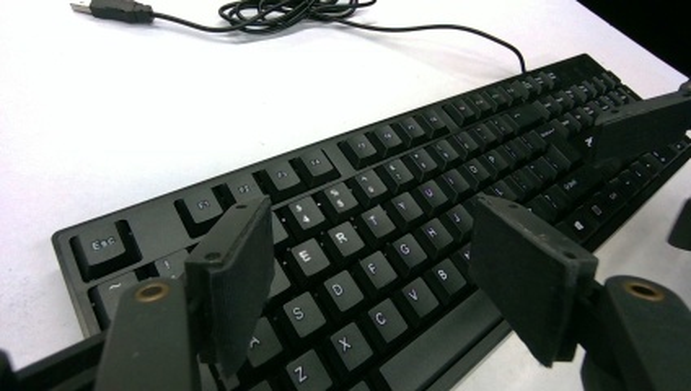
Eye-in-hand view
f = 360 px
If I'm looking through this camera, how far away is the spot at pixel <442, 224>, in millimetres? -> 181 mm
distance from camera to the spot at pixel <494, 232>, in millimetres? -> 90 mm
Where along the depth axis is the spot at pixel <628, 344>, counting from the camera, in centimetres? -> 5.4 cm
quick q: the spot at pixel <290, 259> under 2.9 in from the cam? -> no
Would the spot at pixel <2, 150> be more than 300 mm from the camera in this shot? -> no
